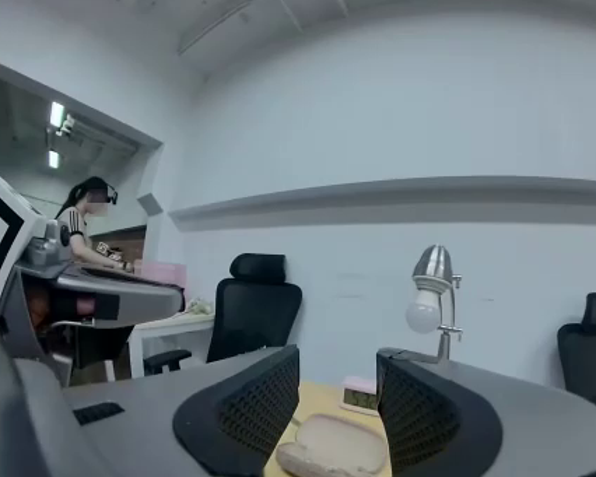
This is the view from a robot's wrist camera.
(1) Between the point at 392,148 and the point at 295,77, which is further from where the shot was taken? Tell me briefly.
Solution: The point at 295,77, it's more distant.
(2) Between the point at 321,81 and the point at 354,181, which is further from where the shot was taken? Tell me briefly.
Solution: The point at 321,81, it's more distant.
(3) Let me know the depth of the point at 449,76. Tell me briefly.
Solution: It's about 72.7 cm away.
(4) What is the direct line distance between the point at 484,69 and the point at 295,77? Tell me briefly.
Solution: Estimated: 115.2 cm.
(5) Along the viewing direction, how far away is the point at 484,69? Tell me briefly.
Solution: 63.1 cm.
(6) How far away does the point at 371,339 sit from the point where this was shot? Tell me briefly.
Solution: 86.1 cm from the camera.
(7) What's the length of the vector from the point at 371,339 to the point at 321,81? Tell me briefly.
Solution: Estimated: 147.6 cm.
